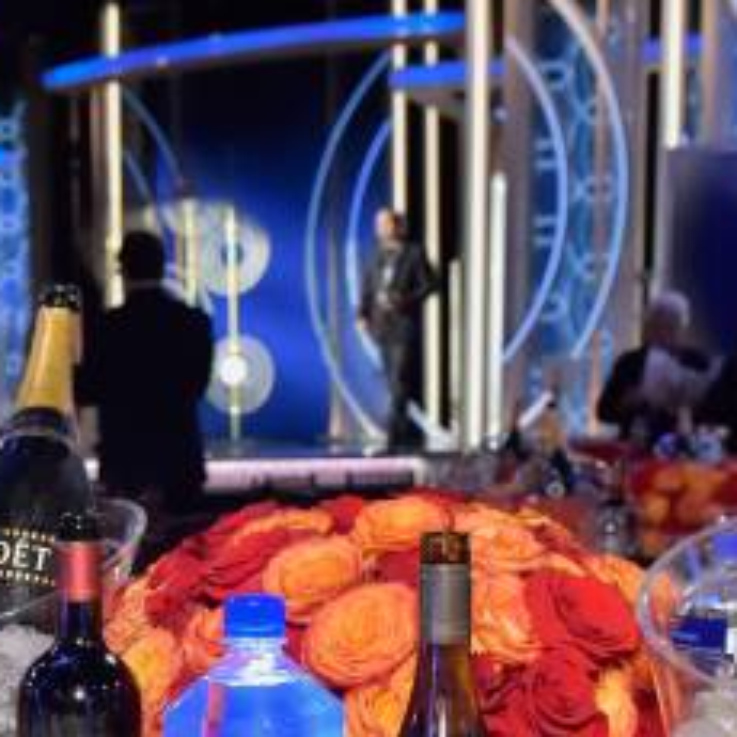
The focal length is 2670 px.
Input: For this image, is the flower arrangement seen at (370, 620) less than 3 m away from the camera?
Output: Yes
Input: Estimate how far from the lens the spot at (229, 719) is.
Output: 1.52 m
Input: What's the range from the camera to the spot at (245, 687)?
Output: 1.53 m
